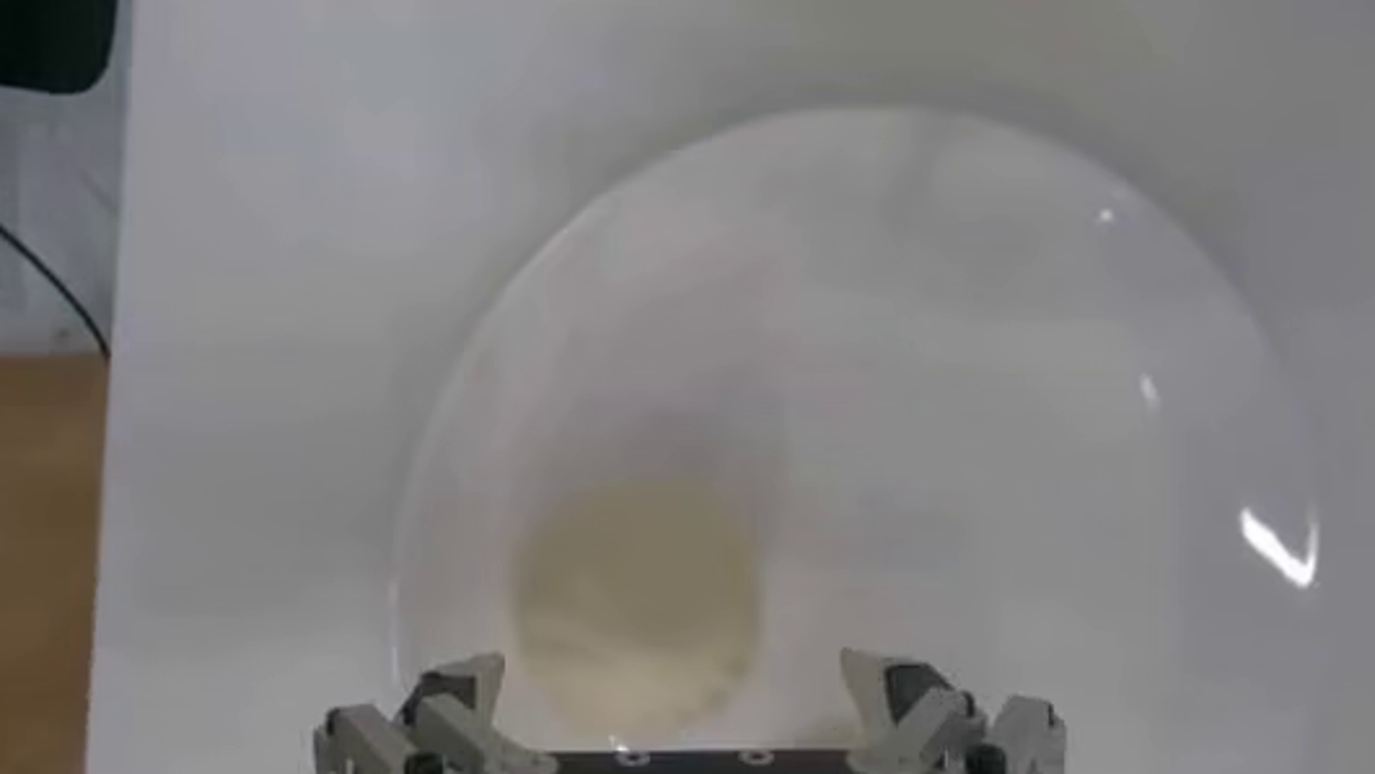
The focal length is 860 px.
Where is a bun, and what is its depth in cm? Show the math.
Position in the image: (635, 596)
Opposite edges: (635, 482), (635, 733)
Size in pixels = 733 − 482 = 251 px
True size ≈ 7.8 cm
Distance = focal length × true size ÷ size in pixels = 860 × 7.8 ÷ 251 = 26.7 cm
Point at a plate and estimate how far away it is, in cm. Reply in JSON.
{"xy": [1044, 374], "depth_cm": 29.3}
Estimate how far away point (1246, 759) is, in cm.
29.7
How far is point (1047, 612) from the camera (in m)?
0.300
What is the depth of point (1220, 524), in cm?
29.5
